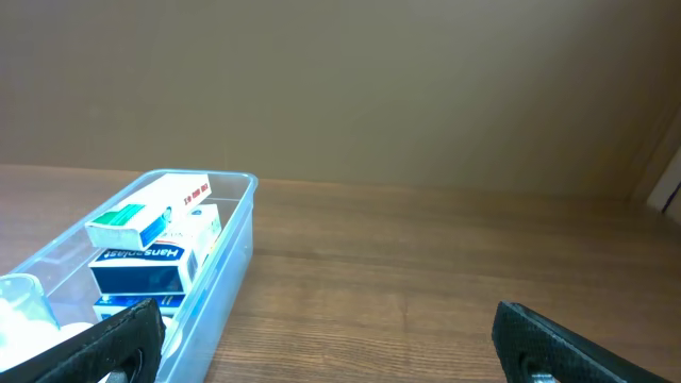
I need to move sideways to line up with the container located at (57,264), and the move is 22.3 cm to the left.
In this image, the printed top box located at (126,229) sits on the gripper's left.
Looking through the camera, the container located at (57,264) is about 27.2 cm away.
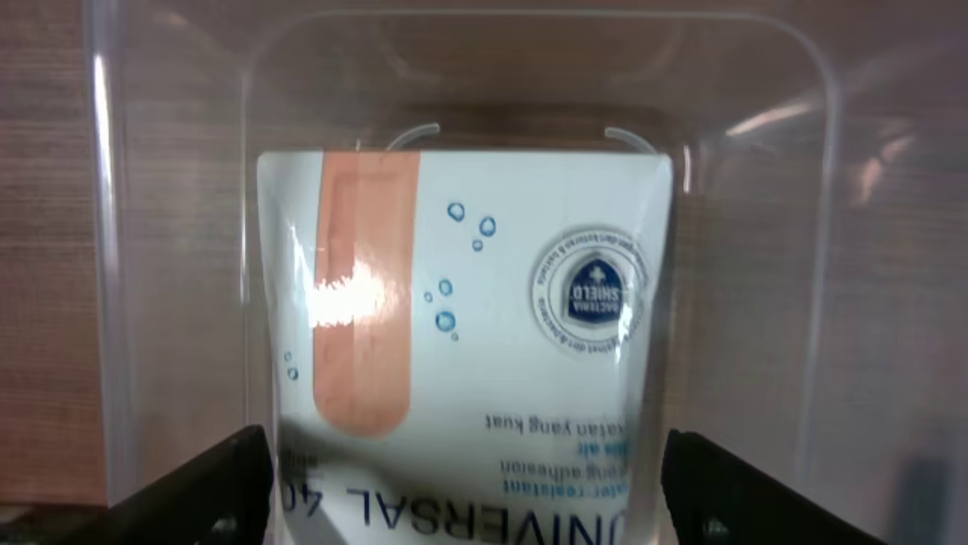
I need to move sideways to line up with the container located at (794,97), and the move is 10.5 cm to the right.
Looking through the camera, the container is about 16.3 cm away.
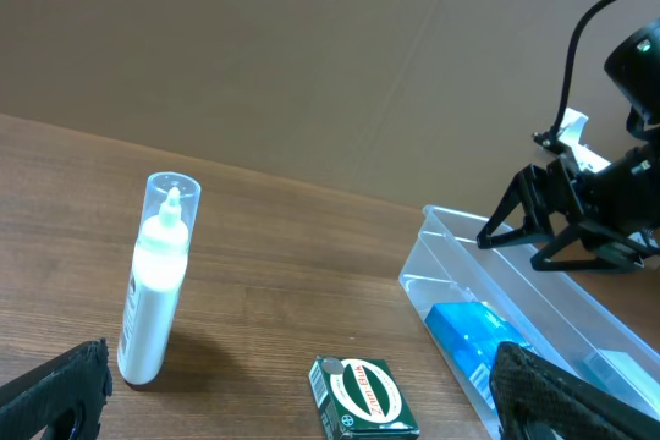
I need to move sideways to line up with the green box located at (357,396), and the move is 3.9 cm to the right.
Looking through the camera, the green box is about 28.1 cm away.
